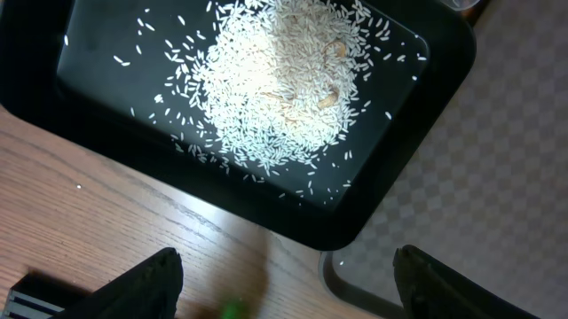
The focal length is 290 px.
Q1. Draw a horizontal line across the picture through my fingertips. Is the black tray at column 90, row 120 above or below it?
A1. above

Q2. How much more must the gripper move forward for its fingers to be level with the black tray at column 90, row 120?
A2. 5.6 inches

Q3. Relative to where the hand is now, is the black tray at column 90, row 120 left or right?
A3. left

